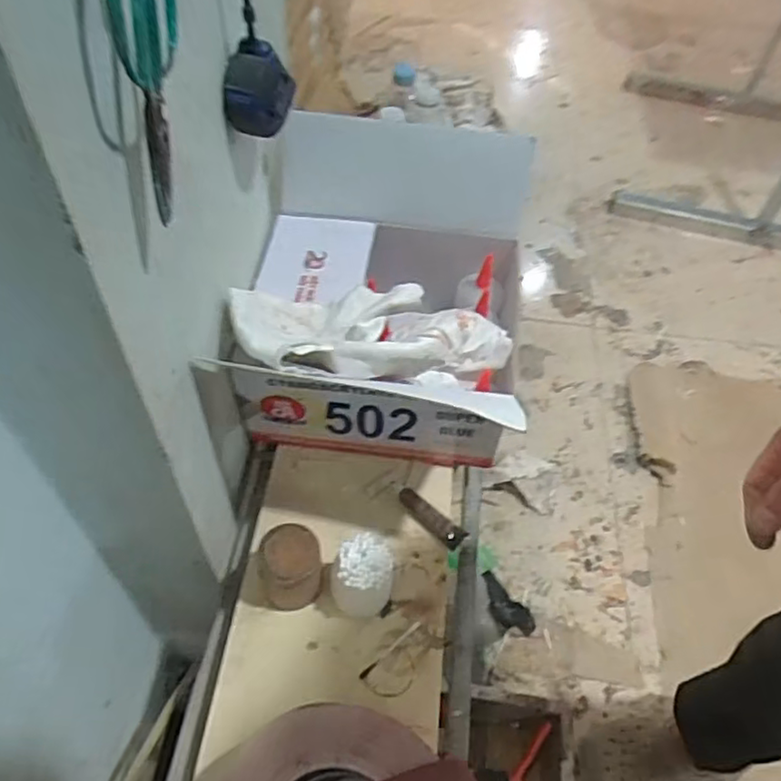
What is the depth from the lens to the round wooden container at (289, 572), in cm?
61.8
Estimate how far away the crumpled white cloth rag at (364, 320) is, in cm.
62.3
